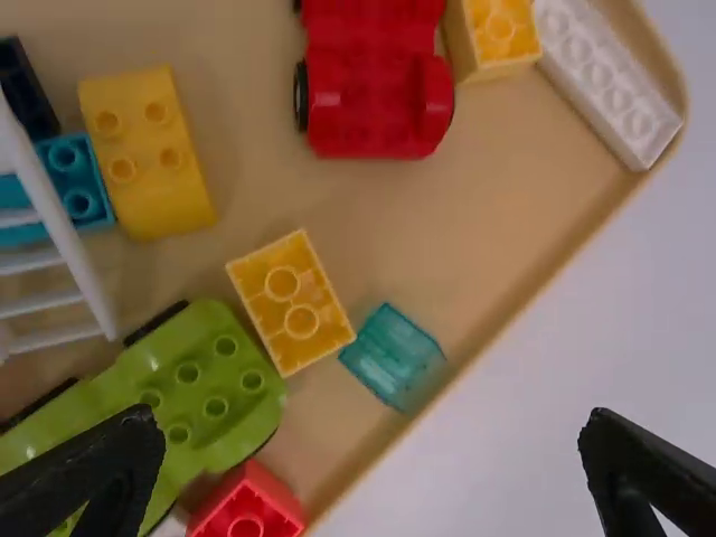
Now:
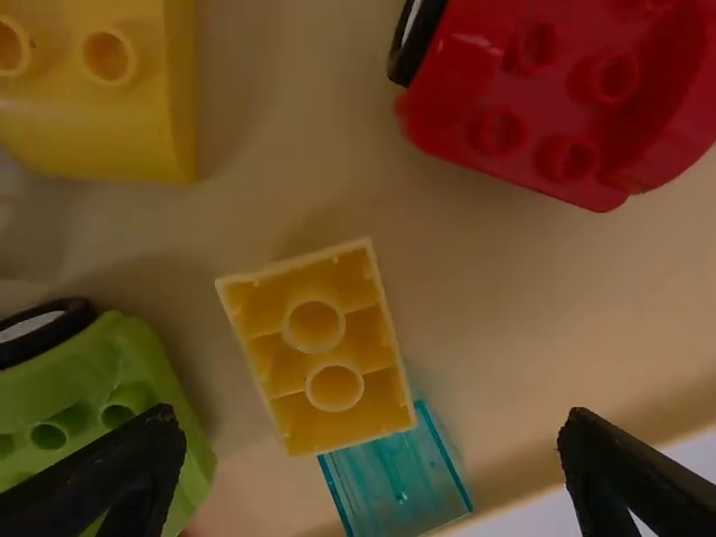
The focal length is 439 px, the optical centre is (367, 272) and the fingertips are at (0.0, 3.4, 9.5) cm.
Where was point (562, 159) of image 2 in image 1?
[393, 136]
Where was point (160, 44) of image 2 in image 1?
[188, 145]
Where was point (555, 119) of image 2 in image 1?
[381, 120]
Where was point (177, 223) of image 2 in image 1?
[213, 247]
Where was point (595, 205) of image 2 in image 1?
[420, 155]
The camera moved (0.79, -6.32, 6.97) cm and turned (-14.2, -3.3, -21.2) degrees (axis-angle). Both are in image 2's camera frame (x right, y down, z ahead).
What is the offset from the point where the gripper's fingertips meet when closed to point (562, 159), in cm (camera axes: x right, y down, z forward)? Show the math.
Match in image 1: (393, 136)
Lens distortion: small
Without the rotation = (393, 136) rotated by (14.2, 3.3, 21.2) degrees = (497, 32)
Parallax in y = 32 - 159 = -127 px
Pixels from centre = 32 - 272 = -240 px
Depth = (focal length * move down - pixels from centre * move ahead) / parallax = (439 * (-6.32) - (-240) * 6.97) / (-127) = (-2774.48 - (-1672.8)) / (-127) = -1101.68 / (-127) = 8.7 cm
Right of the camera = (x - centre x) * depth / focal length = (562 - 367) * 8.7 / 439 = 3.9 cm
Down from the camera = (y - centre y) * depth / focal length = (159 - 272) * 8.7 / 439 = -2.2 cm
Offset = (right, down, depth) - fingertips = (3.9, -2.2, 8.7) - (0.0, 3.4, 9.5) = (3.9, -5.6, -0.8) cm
Between the fingers? no
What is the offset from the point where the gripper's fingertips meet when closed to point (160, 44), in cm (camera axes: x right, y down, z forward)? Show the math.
Match in image 1: (188, 145)
Lens distortion: small
Without the rotation = (188, 145) rotated by (14.2, 3.3, 21.2) degrees = (280, -40)
Parallax in x = 280 - 160 = 120 px
Pixels from centre = 280 - 367 = -87 px
Depth = (focal length * move right - pixels from centre * move ahead) / parallax = (439 * 0.79 - (-87) * 6.97) / 120 = (346.81 - (-606.39)) / 120 = 953.2 / 120 = 7.9 cm
Right of the camera = (x - centre x) * depth / focal length = (160 - 367) * 7.9 / 439 = -3.7 cm
Down from the camera = (y - centre y) * depth / focal length = (44 - 272) * 7.9 / 439 = -4.1 cm
Offset = (right, down, depth) - fingertips = (-3.7, -4.1, 7.9) - (0.0, 3.4, 9.5) = (-3.7, -7.5, -1.6) cm
Between the fingers? no
